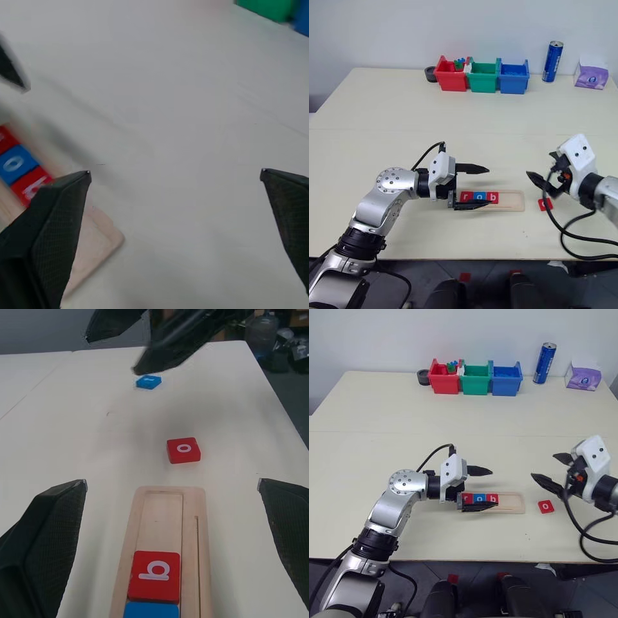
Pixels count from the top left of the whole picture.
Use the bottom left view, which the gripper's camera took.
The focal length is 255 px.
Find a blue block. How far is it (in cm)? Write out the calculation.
Position in the image: (149, 381)
Endpoints: (137, 380), (160, 383)
Size in pixels = √((160 − 137)² + (383 − 380)²) = 23 px
Real size ≈ 3.9 cm
Depth = focal length × real size ÷ size in pixels = 255 × 3.9 ÷ 23 = 43.2 cm
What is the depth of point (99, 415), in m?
0.35
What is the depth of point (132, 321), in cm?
19.7
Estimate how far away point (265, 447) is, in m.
0.26
